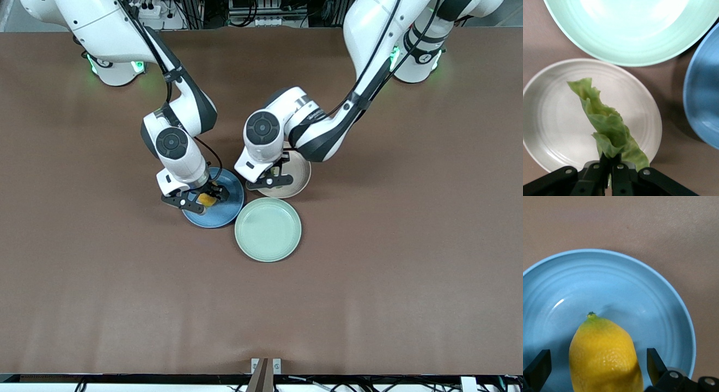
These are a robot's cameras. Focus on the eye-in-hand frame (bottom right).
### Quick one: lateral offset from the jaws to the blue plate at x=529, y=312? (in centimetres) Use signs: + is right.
-7.1

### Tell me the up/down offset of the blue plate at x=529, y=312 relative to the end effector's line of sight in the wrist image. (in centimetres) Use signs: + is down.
-3.8

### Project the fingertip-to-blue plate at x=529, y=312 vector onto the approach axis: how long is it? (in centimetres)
0.7

